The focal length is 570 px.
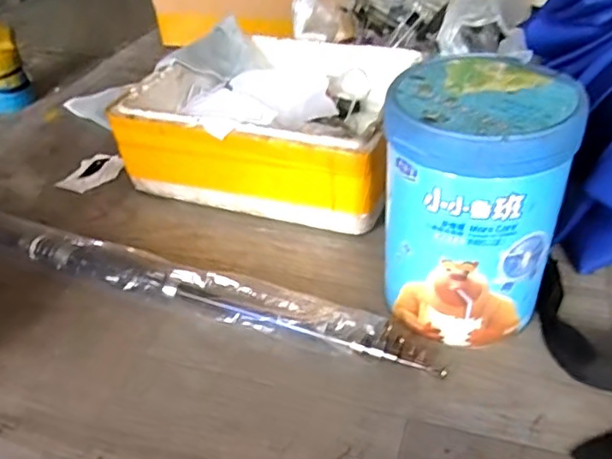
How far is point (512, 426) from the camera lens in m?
0.378

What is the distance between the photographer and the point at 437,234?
0.380 meters

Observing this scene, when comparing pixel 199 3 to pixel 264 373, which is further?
pixel 199 3

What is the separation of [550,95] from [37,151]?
59.9 centimetres

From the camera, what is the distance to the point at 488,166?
1.091 feet

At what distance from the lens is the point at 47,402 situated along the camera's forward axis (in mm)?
429

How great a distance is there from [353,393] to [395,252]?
0.109 meters

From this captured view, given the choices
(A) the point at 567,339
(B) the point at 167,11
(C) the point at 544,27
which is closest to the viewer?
(A) the point at 567,339

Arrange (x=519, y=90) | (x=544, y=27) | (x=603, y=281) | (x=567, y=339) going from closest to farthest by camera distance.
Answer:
1. (x=519, y=90)
2. (x=567, y=339)
3. (x=603, y=281)
4. (x=544, y=27)

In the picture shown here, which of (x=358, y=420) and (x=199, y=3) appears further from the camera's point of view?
(x=199, y=3)

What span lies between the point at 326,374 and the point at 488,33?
46.9 cm

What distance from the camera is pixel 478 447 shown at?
1.213ft

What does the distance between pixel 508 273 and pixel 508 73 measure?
0.139 metres

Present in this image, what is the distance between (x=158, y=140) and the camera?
566 mm

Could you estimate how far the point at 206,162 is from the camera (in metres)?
0.558

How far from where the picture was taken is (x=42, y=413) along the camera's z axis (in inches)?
16.57

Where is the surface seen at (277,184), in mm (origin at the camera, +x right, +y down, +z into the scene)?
(-27, -43, 544)

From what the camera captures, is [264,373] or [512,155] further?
[264,373]

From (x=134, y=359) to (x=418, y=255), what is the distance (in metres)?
0.238

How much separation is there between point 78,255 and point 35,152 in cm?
25.5

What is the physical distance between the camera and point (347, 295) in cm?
49.0

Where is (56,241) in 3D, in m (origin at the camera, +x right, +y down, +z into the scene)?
(-0.227, 0.012, 0.528)

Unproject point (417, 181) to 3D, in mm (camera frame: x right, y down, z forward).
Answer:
(73, -31, 368)
